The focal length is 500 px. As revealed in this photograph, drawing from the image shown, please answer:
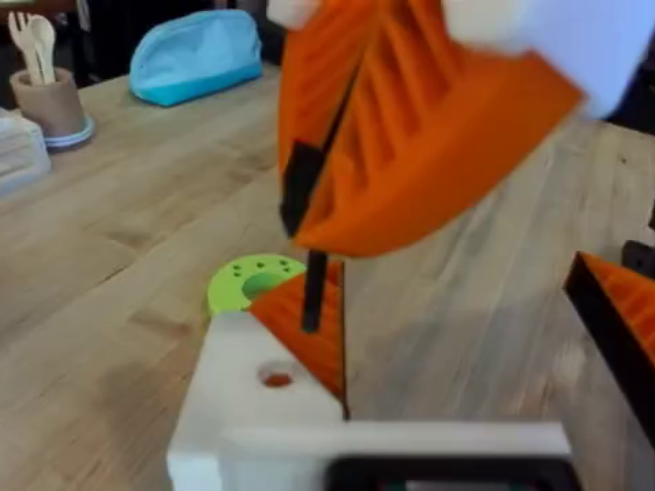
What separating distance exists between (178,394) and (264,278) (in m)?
0.114

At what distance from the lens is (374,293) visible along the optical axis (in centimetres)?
42.3

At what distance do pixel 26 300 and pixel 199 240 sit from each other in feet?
0.464

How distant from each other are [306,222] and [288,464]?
58 mm

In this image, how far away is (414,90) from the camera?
0.102 metres

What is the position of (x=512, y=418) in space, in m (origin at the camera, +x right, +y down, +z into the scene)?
(0.128, 0.119, 0.338)

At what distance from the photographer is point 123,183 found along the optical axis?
1.679ft

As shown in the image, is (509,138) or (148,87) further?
(148,87)

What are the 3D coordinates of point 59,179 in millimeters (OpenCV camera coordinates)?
(-268, -66, 505)

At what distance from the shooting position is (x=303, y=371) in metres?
0.127

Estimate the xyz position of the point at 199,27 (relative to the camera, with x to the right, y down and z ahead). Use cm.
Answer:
(-17.3, -29.5, 68.2)

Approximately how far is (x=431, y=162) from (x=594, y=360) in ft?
1.198

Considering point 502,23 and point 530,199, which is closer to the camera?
point 502,23

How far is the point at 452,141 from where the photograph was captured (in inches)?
3.73

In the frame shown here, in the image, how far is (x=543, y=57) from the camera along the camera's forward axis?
0.275 feet

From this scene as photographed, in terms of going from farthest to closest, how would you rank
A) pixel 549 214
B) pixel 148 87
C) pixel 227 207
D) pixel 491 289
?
pixel 148 87 → pixel 549 214 → pixel 227 207 → pixel 491 289

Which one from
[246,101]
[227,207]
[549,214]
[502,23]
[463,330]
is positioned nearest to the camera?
[502,23]

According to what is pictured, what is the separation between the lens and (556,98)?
0.293 feet

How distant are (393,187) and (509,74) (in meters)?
0.031

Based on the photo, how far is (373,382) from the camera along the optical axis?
1.142ft

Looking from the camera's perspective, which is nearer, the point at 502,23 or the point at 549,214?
the point at 502,23

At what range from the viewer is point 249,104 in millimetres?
713

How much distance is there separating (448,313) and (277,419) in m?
0.326
